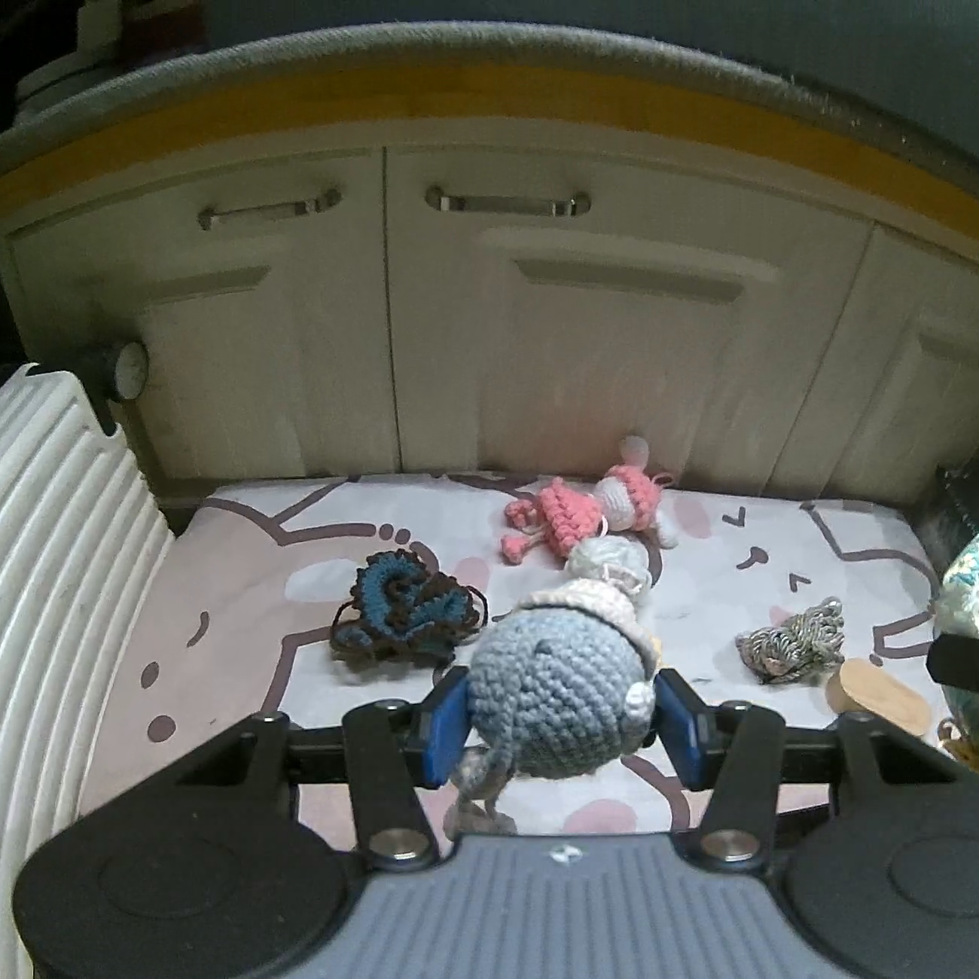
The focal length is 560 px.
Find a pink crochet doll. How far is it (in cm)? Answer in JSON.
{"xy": [563, 514], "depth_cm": 42.2}
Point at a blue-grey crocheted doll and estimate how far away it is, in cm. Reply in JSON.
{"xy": [559, 675], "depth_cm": 12.6}
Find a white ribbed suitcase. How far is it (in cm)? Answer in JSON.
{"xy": [86, 528], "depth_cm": 29.5}
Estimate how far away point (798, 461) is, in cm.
50.4
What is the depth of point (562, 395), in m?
0.436
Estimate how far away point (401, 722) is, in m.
0.106
